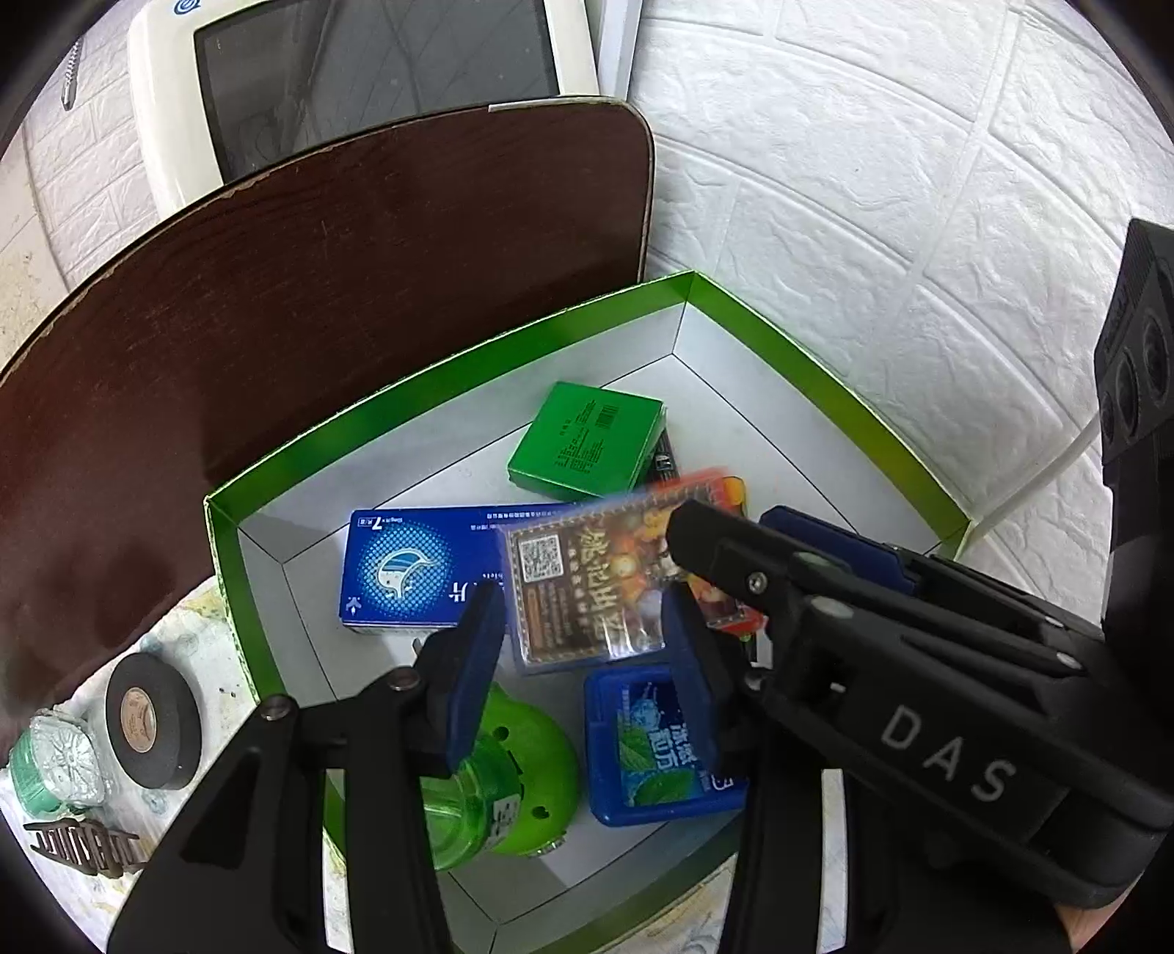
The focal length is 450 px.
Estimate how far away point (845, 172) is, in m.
0.14
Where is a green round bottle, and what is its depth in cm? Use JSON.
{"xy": [505, 770], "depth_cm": 10.4}
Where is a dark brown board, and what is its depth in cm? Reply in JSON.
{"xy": [329, 293], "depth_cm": 13.1}
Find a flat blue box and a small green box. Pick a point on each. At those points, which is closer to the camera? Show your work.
Flat blue box: pixel (419, 565), depth ≈ 17.9 cm
Small green box: pixel (588, 439), depth ≈ 21.0 cm
Depths: 17.9 < 21.0
Closer to the camera: flat blue box
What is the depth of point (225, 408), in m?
0.12
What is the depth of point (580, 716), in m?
0.17
